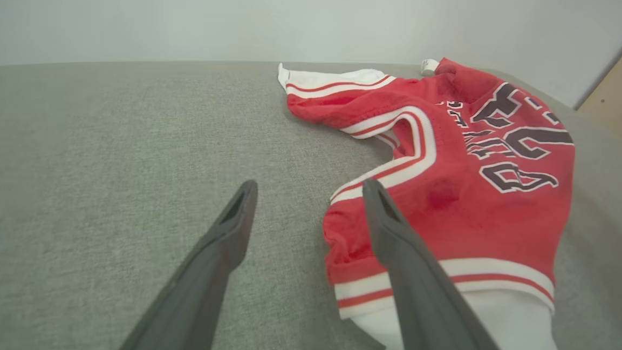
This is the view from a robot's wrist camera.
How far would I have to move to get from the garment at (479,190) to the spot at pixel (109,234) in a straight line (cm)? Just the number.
24.2
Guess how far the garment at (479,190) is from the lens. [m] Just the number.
0.186
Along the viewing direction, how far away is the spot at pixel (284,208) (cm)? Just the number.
17.5
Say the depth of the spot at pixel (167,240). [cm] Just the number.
14.7
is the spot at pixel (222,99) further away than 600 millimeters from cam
no
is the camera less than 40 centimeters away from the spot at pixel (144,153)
yes
